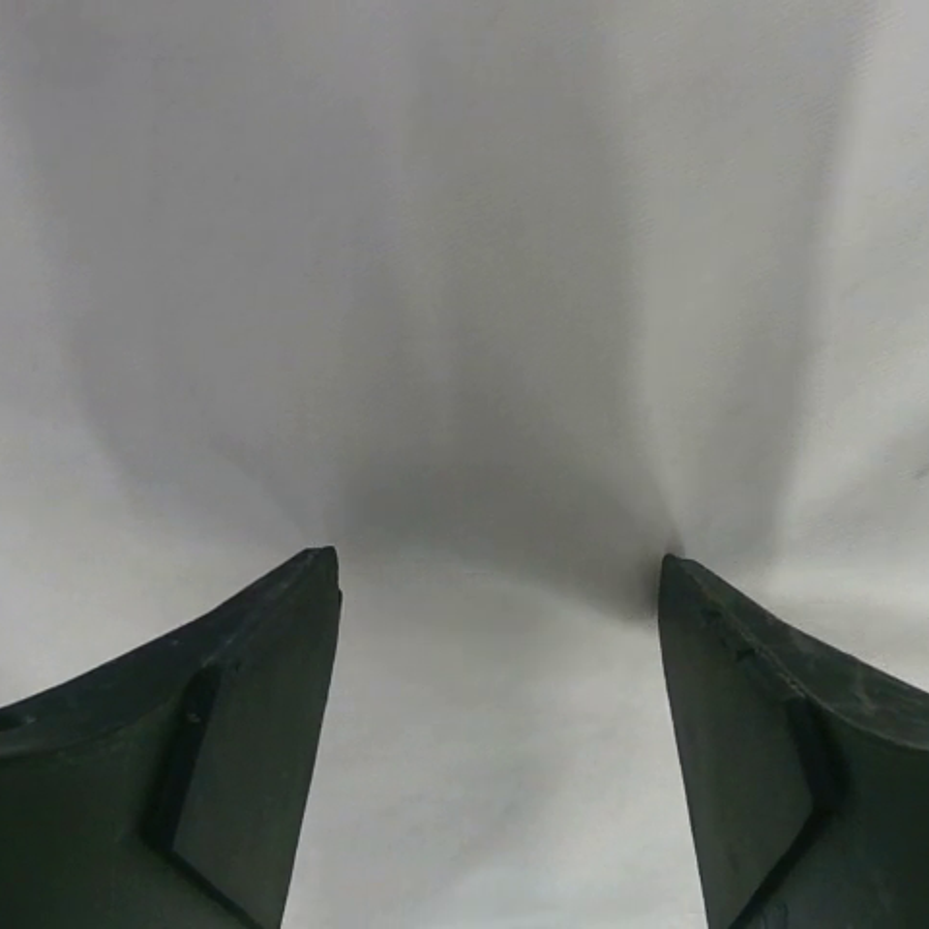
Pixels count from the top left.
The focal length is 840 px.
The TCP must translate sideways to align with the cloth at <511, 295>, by 0.3 cm to the right.
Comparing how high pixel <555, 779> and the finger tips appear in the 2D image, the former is lower.
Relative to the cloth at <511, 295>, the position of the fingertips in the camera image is lower.
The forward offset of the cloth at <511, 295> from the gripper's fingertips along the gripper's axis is 1.8 cm.
